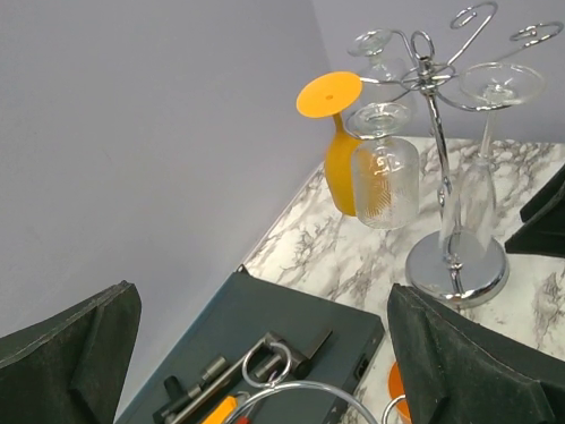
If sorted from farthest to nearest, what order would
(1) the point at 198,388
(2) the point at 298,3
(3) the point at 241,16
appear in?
(2) the point at 298,3 > (3) the point at 241,16 > (1) the point at 198,388

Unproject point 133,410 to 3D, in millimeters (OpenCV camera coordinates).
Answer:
(-220, 293, 633)

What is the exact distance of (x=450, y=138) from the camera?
91.9 centimetres

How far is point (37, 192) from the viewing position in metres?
0.566

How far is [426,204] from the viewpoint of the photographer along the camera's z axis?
800mm

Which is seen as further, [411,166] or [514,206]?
[514,206]

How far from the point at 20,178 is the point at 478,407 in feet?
1.949

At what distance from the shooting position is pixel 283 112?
912mm

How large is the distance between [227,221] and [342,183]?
13.02 inches

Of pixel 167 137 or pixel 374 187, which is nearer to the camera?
pixel 374 187

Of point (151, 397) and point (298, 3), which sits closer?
point (151, 397)

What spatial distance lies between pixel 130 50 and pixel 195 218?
0.279 m

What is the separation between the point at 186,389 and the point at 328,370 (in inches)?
8.44

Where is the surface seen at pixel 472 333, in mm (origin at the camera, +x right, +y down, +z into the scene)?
(42, 27, 97)

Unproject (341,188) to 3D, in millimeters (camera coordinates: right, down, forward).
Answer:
(74, -28, 562)

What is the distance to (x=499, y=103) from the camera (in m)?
0.371

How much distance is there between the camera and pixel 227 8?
2.506 ft

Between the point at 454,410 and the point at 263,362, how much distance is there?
53.4 centimetres

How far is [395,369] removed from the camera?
420mm

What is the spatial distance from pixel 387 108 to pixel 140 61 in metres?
0.399

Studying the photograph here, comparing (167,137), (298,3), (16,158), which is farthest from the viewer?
(298,3)

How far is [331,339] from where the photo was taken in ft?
1.997

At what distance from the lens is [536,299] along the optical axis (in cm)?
59.2
